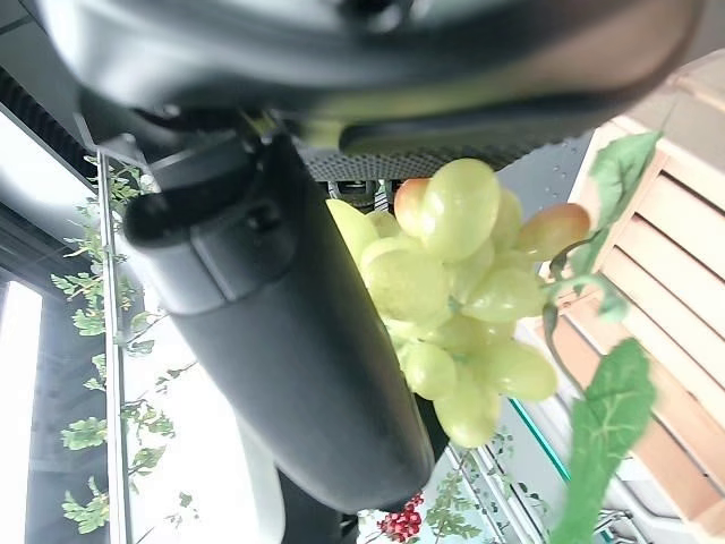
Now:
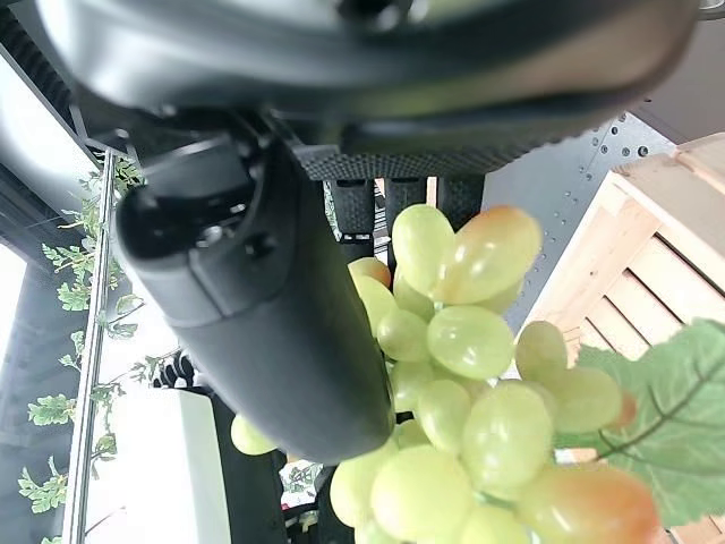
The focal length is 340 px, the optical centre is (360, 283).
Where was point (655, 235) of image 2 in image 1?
[661, 173]
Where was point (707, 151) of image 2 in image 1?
[707, 71]
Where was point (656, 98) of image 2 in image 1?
hidden
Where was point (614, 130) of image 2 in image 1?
hidden
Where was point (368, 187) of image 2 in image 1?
on the gripper
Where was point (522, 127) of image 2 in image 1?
on the gripper
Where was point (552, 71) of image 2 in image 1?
on the gripper
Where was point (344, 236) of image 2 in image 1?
hidden
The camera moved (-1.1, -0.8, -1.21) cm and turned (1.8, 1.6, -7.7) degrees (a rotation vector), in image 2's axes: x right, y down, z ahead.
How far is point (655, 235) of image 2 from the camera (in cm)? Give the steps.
Match in image 1: (661, 173)
Lens distortion: small
Corrected for the turn = (661, 173) rotated by (-1.8, -1.6, 7.7) degrees = (653, 226)
Disparity in y = 226 - 235 = -9 px, too small to triangulate
Estimated depth ~ 39.5 cm
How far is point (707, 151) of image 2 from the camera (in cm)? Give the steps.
Match in image 1: (707, 71)
Lens distortion: too large to triangulate
Estimated depth ~ 28.9 cm
